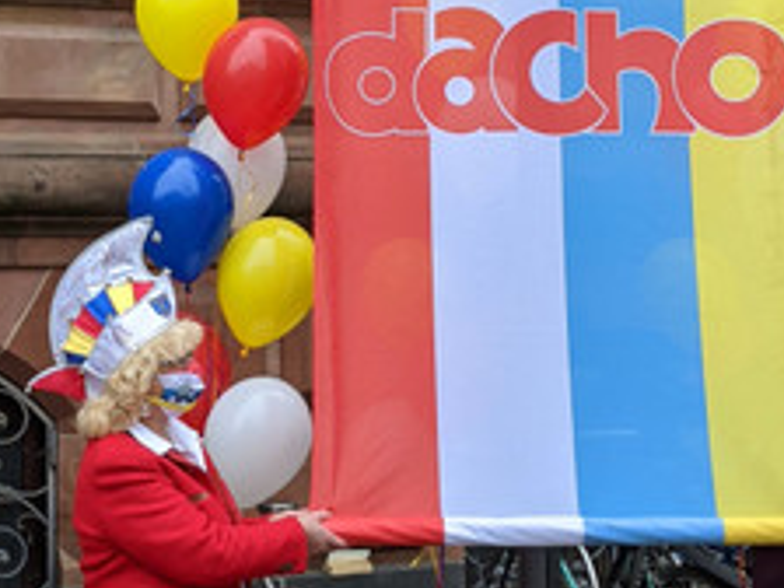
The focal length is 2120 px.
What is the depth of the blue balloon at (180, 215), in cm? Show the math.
Edges: (182, 145), (182, 284)
Real size ≈ 39.8 cm
Apparent size = 284 − 145 = 139 px
Depth = focal length × real size / apparent size = 2120 × 39.8 / 139 = 607.0 cm
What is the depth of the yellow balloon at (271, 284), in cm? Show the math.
Edges: (264, 217), (264, 347)
Real size ≈ 38.4 cm
Apparent size = 347 − 217 = 130 px
Depth = focal length × real size / apparent size = 2120 × 38.4 / 130 = 626.2 cm
